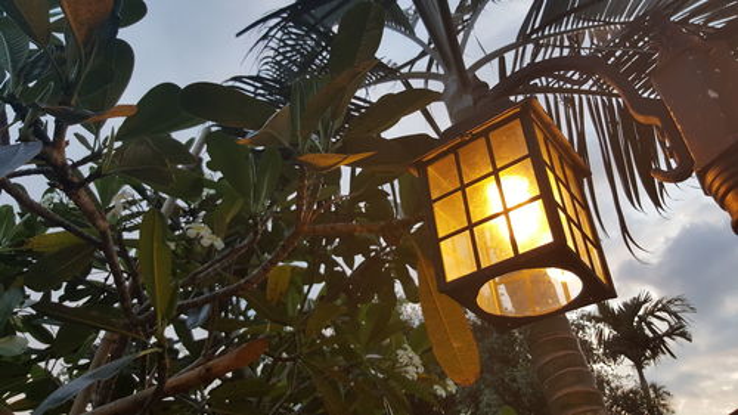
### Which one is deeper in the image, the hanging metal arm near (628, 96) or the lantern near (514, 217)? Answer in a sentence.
The hanging metal arm sits farther back.

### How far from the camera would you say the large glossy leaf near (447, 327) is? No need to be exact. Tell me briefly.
116 cm.

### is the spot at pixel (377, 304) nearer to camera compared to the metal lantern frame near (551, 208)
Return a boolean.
False

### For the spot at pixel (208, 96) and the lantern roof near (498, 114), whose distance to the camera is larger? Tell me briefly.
Farther: the lantern roof near (498, 114)

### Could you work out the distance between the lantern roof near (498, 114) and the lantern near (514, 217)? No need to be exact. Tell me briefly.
About 16 cm, straight-line.

